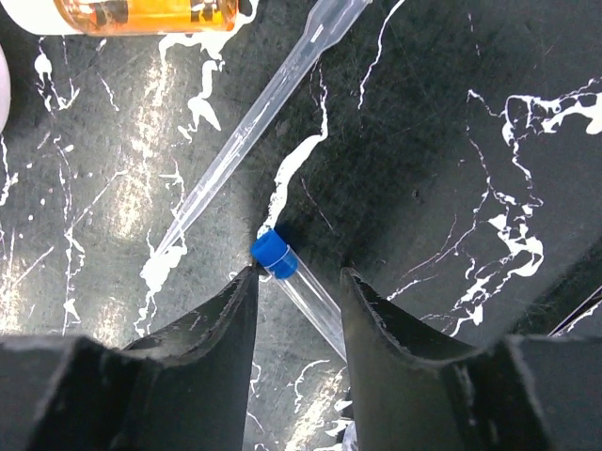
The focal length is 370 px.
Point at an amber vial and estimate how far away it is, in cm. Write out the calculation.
Position in the image: (101, 18)
Edge pixels: (63, 17), (235, 17)
Apparent span = 235 - 63 = 172 px
True span: about 4.8 cm
Distance = focal length * true span / apparent span = 370 * 4.8 / 172 = 10.3 cm
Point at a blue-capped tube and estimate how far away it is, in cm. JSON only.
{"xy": [273, 253], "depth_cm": 14.0}
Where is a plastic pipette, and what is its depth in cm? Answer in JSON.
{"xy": [331, 18], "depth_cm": 11.3}
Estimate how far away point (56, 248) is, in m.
0.157
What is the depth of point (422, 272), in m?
0.149
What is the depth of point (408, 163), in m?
0.131
